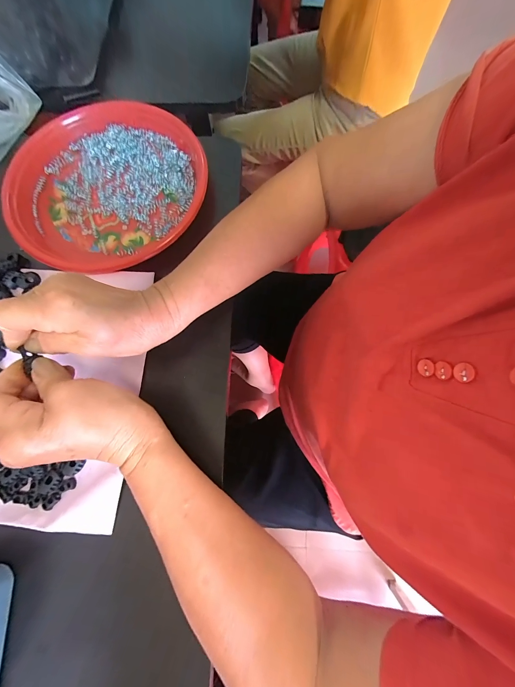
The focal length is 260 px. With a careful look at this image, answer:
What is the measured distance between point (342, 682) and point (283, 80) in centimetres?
106.4

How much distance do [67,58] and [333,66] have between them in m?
0.694

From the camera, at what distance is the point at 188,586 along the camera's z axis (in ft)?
0.631

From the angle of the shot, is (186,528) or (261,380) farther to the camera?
(261,380)

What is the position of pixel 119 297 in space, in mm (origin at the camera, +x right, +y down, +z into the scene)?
(-113, -39, 209)

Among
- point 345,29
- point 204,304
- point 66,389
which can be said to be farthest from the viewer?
point 345,29

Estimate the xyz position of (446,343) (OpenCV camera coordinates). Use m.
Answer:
(0.128, -0.001, 0.174)

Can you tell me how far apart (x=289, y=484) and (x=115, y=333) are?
350 millimetres

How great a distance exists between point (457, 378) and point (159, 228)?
332mm

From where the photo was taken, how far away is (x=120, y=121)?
13.14 inches

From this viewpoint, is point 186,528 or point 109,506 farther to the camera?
point 109,506

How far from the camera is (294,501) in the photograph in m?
0.409

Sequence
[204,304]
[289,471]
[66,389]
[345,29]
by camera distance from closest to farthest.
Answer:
1. [66,389]
2. [204,304]
3. [289,471]
4. [345,29]

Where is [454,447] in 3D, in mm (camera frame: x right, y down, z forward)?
(121, 63, 162)

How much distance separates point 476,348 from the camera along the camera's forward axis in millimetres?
159

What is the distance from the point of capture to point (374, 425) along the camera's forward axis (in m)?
0.211

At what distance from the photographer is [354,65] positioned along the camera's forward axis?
68.3 centimetres

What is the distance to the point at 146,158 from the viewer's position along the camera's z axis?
1.057 feet

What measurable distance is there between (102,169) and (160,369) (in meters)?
0.275

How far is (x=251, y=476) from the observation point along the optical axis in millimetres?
501

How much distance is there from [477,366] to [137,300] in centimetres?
24.8

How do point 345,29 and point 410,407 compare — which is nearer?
point 410,407

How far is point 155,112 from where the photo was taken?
1.034 feet
